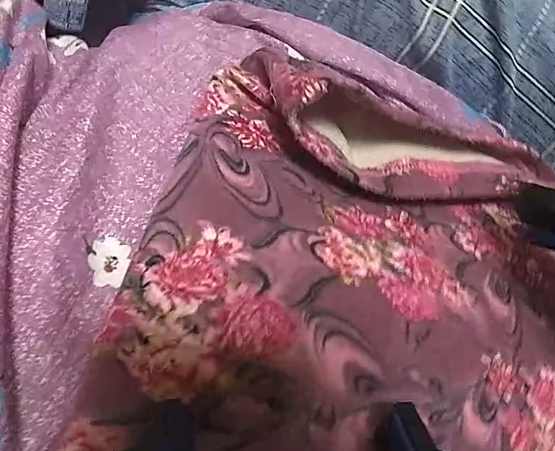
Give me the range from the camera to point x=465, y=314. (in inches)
6.4 in
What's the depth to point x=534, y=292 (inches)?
7.8 in
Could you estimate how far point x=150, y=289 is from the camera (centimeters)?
11.9 cm
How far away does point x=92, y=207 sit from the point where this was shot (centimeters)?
13.9 cm
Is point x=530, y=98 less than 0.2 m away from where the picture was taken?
No
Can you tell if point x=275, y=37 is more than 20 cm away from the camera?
Yes
